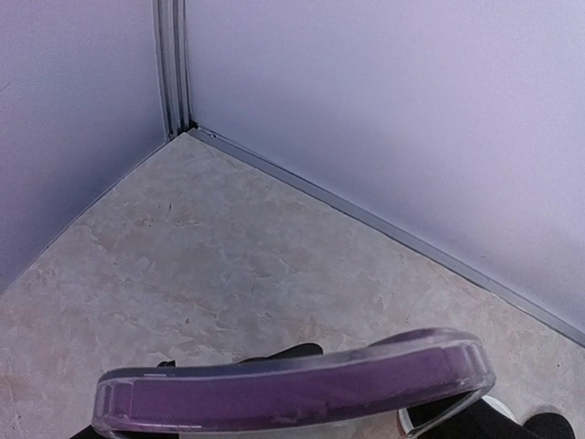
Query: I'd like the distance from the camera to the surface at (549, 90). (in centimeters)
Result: 20.9 cm.
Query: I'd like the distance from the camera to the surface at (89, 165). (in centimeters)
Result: 36.9 cm.
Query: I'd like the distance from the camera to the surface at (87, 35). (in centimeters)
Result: 26.6 cm.
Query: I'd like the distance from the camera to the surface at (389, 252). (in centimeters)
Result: 37.3 cm.
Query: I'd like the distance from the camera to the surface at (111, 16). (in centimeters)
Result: 28.1 cm.
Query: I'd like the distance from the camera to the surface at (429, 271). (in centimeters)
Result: 36.4 cm.
